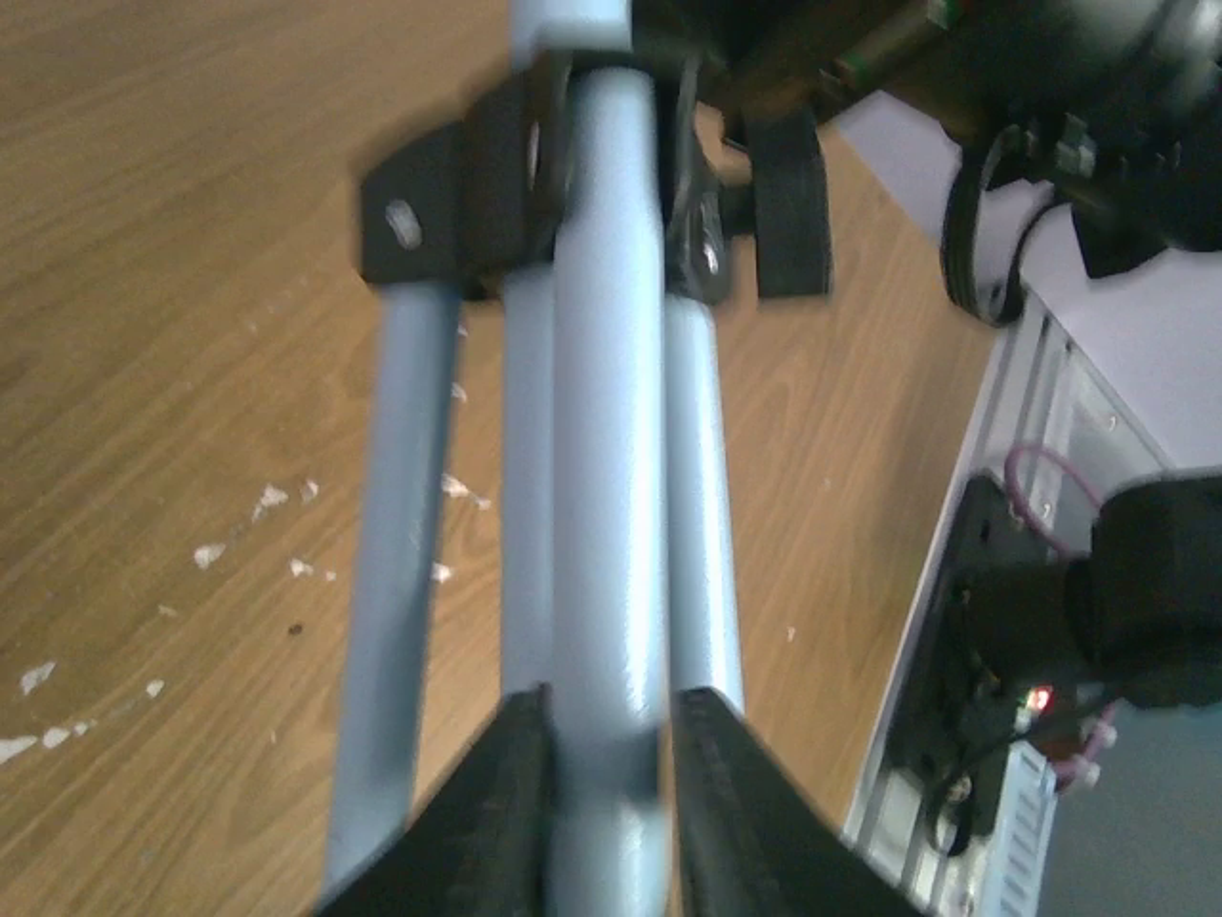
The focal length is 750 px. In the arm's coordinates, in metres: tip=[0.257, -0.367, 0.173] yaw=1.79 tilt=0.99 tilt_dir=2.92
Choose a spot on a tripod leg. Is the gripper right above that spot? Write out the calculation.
Tripod leg: at (388, 629)
Where the gripper would land: (614, 735)
Gap right in the image ≈ -0.022 m
Gap up in the image ≈ 0.016 m
Image right, in the arm's axes = (cos(yaw), sin(yaw)) = (cos(1.79), sin(1.79)) = (-0.217, 0.976)
Image up, in the arm's axes = (-sin(yaw), cos(yaw)) = (-0.976, -0.217)
Move = gap right * image right + gap up * image up = -0.022 * (-0.217, 0.976) + 0.016 * (-0.976, -0.217) = (-0.011, -0.025) m
Target = tip + move = (0.257, -0.367) + (-0.011, -0.025) = (0.246, -0.392) m
Length of the move = sqrt((-0.011)^2 + (-0.025)^2) = 0.027 m
Lined up (within 0.02 m)? 0.027 >= 0.02, so no
